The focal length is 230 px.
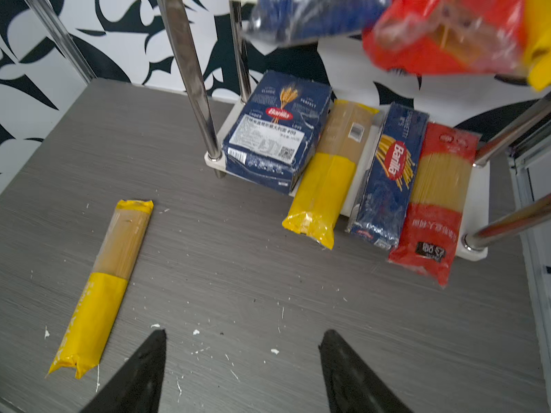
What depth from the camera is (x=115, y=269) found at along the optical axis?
0.392m

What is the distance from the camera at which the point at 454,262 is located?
0.456 metres

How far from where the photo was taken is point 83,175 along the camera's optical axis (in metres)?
0.515

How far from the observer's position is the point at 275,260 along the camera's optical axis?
44.5 cm

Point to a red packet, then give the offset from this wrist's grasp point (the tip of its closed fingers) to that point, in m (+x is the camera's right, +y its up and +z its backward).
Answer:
(430, 203), offset (0.247, 0.055, -0.296)

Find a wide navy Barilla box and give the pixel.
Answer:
[277, 140]

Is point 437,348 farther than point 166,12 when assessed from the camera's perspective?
Yes

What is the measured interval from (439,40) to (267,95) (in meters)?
0.342

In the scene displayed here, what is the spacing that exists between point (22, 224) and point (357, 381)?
713mm

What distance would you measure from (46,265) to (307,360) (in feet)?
1.766

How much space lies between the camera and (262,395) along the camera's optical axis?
13.95 inches

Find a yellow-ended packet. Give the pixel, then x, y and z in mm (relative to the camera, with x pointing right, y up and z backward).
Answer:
(325, 179), at (82, 42, -411)

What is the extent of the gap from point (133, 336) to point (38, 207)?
388 millimetres

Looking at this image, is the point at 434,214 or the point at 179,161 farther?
the point at 179,161

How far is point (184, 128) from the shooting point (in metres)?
0.585

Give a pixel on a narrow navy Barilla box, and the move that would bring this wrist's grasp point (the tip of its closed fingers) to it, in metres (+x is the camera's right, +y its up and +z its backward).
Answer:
(389, 174), offset (0.194, 0.099, -0.309)

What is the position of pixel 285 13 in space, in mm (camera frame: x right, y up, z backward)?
(5, 104, -137)

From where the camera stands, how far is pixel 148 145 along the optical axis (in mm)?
558

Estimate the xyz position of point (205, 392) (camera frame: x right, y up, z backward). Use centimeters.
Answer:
(-11.2, -27.6, -35.0)

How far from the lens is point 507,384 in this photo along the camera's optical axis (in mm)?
383

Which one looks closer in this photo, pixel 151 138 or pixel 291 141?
pixel 291 141
